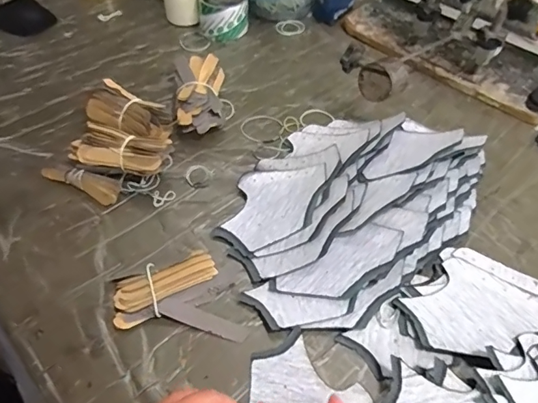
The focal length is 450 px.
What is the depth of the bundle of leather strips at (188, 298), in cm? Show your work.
Edge pixels: (113, 325), (237, 272)
Actual size ≈ 13.5 cm
Size in the image = sqrt((237 - 113)^2 + (325 - 272)^2) = 135 px
Distance from the camera = focal length * actual size / size in the image = 450 * 13.5 / 135 = 45.0 cm
